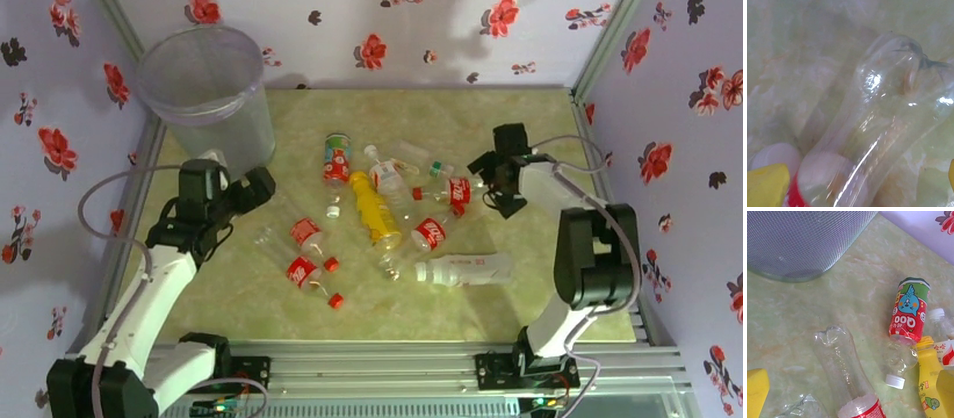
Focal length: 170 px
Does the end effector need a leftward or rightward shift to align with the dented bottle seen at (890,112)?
right
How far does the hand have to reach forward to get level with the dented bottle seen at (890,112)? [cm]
5.5
